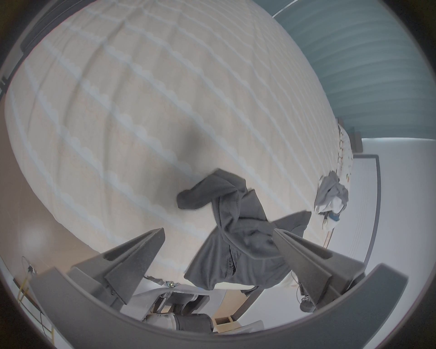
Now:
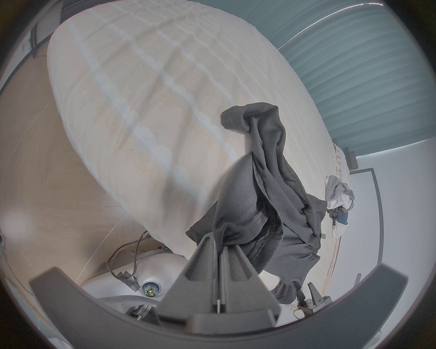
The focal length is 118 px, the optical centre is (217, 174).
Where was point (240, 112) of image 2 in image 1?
[189, 205]
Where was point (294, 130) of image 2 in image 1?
[280, 152]
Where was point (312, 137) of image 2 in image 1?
[308, 140]
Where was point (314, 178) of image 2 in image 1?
[301, 192]
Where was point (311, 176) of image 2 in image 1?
[296, 193]
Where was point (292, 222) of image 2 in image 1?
[257, 253]
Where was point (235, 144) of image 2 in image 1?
[193, 219]
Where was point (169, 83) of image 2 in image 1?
[117, 185]
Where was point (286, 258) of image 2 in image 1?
[253, 273]
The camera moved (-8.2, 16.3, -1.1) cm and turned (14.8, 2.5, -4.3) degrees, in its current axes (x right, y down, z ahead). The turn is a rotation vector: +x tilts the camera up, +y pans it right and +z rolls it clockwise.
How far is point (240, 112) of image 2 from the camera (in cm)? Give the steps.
In image 1: (189, 205)
Lens distortion: too large to triangulate
Depth ≈ 15.0 cm
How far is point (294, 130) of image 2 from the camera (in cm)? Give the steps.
In image 1: (280, 152)
Lens distortion: too large to triangulate
Depth ≈ 31.1 cm
